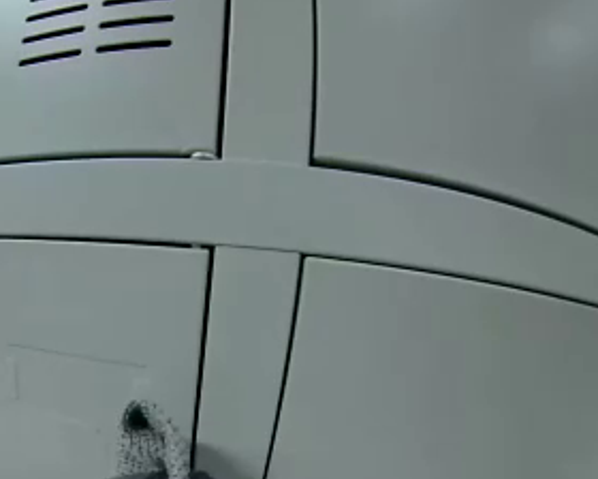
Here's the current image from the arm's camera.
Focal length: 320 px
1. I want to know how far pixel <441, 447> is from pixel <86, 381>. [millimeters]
156
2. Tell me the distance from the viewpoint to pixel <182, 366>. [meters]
0.108
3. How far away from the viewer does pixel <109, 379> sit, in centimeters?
10.2
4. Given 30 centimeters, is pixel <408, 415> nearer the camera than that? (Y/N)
Y
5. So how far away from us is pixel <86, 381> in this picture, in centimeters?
10.0
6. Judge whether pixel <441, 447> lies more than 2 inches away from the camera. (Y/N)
Y
